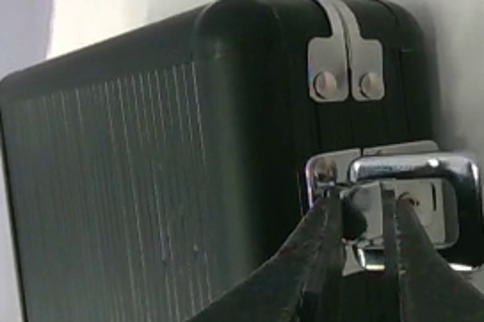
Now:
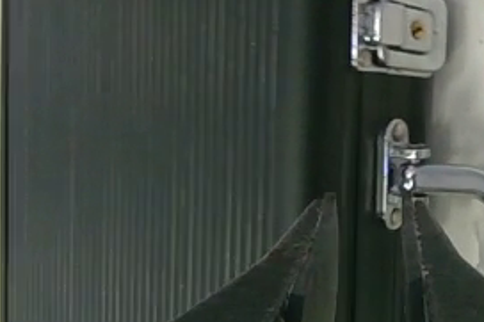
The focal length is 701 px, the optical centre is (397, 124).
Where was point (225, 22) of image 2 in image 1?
[171, 214]
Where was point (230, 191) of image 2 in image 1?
out of view
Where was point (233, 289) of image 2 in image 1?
on the gripper
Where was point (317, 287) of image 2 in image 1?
on the gripper
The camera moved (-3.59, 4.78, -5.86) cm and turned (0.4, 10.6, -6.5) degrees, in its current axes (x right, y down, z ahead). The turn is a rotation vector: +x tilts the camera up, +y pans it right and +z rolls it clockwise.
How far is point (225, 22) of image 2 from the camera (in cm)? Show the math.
Same point in image 1: (171, 214)
Lens distortion: small
With the camera's turn undone = (171, 214) rotated by (-0.4, -10.6, 6.5) degrees = (7, 191)
Shift in x = 7 - 225 = -218 px
Pixels from centre = 7 - 397 = -390 px
Depth = (focal length * move right - pixels from centre * move ahead) / shift = (701 * (-3.59) - (-390) * (-5.86)) / (-218) = (-2516.59 - 2285.4) / (-218) = -4801.99 / (-218) = 22.0 cm
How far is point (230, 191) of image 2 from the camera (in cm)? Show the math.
Same point in image 1: out of view, so can't triangulate
Estimated depth ≈ 22.1 cm
